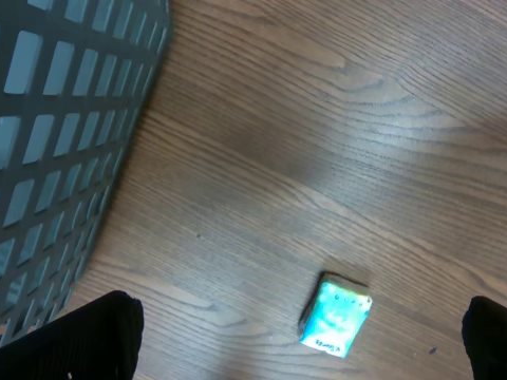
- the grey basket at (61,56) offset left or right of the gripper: 0.11 meters left
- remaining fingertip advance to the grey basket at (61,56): 0.10 meters
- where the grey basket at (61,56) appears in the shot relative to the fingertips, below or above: Above
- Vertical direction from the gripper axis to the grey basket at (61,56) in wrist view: Up
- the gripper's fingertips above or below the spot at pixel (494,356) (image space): Above
